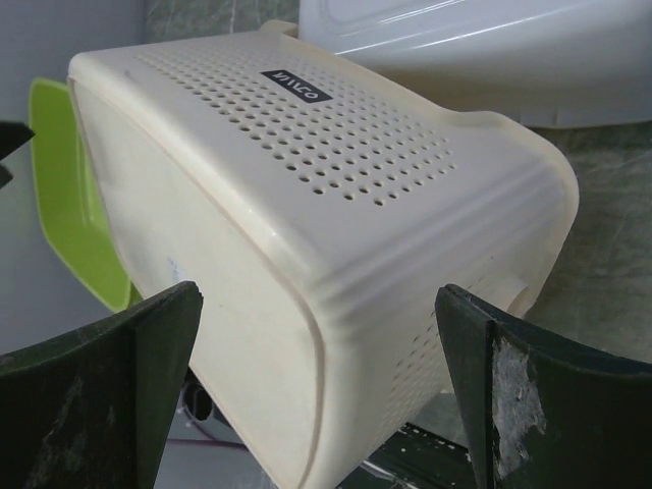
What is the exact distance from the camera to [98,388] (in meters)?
0.080

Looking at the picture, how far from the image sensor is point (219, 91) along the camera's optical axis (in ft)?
0.795

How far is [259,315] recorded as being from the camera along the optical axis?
0.650 ft

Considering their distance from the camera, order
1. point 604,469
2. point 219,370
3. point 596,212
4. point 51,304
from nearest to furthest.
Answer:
point 604,469, point 219,370, point 596,212, point 51,304

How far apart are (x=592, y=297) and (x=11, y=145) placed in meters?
0.516

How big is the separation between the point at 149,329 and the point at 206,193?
4.01 inches

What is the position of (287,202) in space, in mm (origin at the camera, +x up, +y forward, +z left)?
(17, 176, 20)

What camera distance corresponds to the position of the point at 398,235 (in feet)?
0.566

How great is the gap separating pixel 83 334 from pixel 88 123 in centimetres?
29.6

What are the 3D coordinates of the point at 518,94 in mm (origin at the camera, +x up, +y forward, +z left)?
(116, 312, -145)

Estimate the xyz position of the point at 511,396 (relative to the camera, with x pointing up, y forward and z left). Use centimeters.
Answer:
(-3.6, 9.2, -4.1)

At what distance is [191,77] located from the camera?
253 millimetres

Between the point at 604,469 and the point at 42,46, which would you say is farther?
the point at 42,46

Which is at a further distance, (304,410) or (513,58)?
(513,58)

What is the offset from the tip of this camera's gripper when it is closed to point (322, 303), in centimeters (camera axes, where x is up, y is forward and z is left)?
(-0.7, 0.8, 0.1)

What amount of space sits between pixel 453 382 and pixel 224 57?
26.0 cm

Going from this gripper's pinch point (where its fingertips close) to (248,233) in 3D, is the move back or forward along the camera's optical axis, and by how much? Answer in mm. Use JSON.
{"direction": "forward", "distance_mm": 24}

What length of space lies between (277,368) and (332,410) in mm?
38

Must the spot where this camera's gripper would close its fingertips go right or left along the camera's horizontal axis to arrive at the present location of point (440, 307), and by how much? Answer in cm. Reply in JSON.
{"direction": "right", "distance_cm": 4.3}

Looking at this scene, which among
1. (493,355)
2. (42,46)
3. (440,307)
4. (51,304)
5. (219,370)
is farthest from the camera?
(51,304)

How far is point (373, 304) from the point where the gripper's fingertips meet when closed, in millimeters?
25

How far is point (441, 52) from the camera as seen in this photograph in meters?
0.270

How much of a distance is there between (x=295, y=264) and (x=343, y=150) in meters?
0.079

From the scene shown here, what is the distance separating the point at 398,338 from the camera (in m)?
0.179

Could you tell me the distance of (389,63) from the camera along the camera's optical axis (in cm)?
29.4

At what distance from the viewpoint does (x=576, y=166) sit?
339 mm

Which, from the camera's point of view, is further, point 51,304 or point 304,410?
point 51,304
